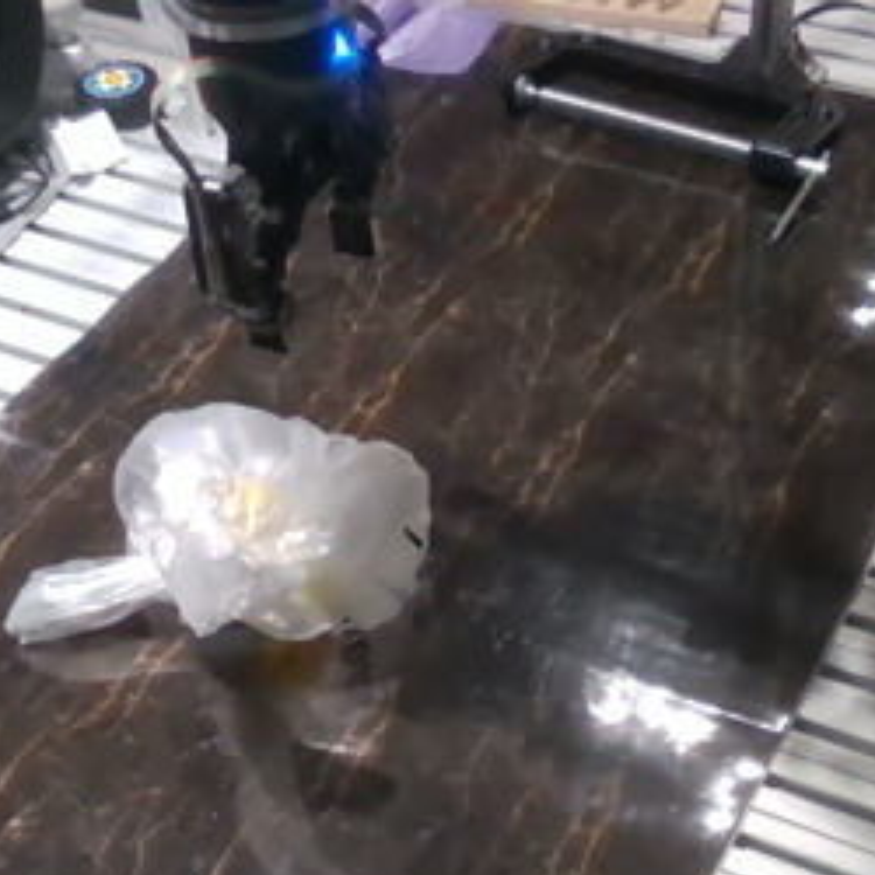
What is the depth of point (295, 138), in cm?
75.4
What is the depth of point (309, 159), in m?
0.76
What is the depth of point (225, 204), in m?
0.72
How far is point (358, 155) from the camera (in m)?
0.80
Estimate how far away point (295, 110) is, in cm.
71.8
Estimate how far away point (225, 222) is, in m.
0.73
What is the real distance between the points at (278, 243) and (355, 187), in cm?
8.8
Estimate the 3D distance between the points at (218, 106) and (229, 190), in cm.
4.0
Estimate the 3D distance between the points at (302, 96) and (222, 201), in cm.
5.9
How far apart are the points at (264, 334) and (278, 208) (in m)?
0.06
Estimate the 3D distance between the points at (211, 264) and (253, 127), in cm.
6.8
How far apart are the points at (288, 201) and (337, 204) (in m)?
0.09
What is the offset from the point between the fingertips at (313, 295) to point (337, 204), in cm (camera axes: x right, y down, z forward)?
1.2, -4.9, 0.7
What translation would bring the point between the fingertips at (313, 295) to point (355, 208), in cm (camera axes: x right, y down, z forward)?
2.2, -4.6, 0.3
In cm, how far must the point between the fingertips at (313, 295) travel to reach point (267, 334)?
5.3
